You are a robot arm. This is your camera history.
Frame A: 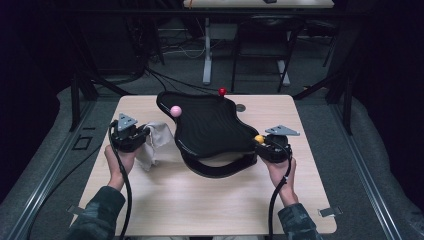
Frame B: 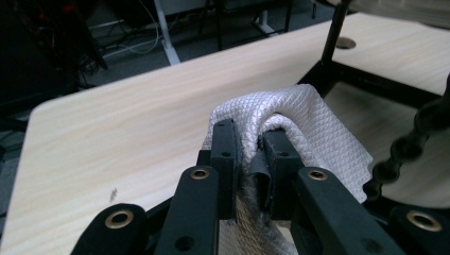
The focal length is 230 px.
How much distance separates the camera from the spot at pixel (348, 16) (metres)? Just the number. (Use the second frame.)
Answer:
0.510
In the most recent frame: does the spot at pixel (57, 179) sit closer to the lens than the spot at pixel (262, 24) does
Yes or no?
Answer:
Yes.
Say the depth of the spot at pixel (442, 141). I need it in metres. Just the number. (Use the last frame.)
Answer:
0.274
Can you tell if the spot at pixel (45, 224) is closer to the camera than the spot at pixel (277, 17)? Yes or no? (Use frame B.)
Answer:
Yes.
